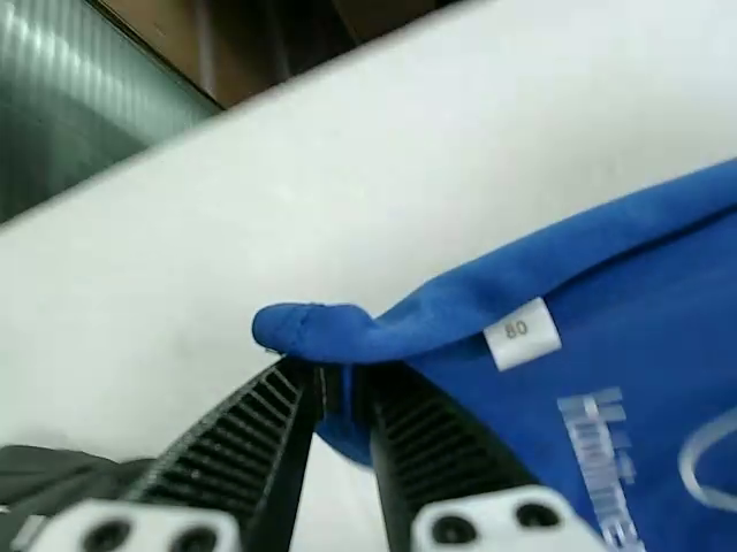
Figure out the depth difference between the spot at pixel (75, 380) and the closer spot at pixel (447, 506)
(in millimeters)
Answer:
approximately 266 millimetres
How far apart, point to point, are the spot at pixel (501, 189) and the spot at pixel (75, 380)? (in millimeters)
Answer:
approximately 293 millimetres
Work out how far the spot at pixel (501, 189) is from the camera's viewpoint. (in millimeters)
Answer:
approximately 276 millimetres
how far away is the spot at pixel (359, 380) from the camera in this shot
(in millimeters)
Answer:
approximately 123 millimetres
